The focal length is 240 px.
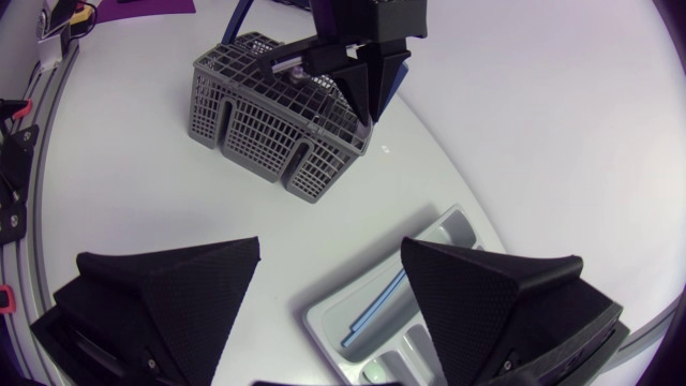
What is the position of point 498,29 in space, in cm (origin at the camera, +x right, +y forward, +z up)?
(45.3, 45.2, 41.4)

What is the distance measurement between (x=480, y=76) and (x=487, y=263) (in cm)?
68.7

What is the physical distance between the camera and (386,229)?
37.9cm

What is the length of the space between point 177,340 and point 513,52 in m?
0.762

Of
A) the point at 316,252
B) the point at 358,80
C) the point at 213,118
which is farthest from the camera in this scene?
the point at 316,252

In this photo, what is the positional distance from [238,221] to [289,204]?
0.076 m

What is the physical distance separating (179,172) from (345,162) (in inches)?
8.15

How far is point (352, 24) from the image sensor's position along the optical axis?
13.4 centimetres

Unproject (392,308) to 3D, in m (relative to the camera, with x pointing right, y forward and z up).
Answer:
(0.082, 0.297, -0.176)

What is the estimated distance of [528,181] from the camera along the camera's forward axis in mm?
501

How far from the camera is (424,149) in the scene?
605 millimetres

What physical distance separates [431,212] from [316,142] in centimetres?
31.9

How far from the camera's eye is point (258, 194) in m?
0.306

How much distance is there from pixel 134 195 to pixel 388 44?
0.312 meters

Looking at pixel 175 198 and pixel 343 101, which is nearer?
pixel 175 198

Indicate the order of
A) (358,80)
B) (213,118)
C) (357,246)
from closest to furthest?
(358,80) → (213,118) → (357,246)

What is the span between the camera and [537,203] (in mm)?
488

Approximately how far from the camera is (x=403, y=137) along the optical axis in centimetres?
58.2

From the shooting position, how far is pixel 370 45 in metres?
0.185

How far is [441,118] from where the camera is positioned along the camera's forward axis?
667mm

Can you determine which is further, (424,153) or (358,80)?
(424,153)

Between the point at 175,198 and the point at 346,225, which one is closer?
the point at 175,198

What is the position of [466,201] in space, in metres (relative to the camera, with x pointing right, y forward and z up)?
(0.356, 0.578, -0.054)
